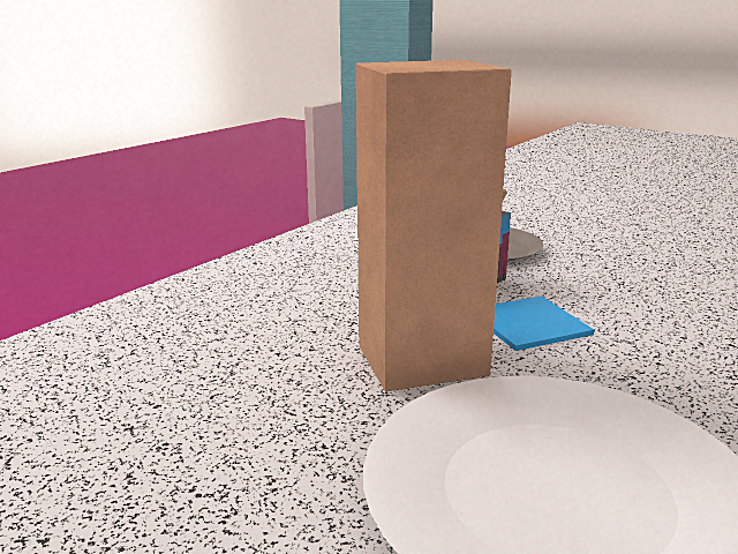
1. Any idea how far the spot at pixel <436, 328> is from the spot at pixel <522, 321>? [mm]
152 millimeters
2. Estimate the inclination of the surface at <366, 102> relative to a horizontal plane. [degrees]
90°
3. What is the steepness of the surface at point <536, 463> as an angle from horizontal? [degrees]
0°
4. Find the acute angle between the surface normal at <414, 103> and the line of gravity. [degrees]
90°
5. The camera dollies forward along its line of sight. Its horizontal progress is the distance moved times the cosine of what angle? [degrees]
22°
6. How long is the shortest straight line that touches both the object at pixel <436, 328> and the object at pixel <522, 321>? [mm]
36 millimeters
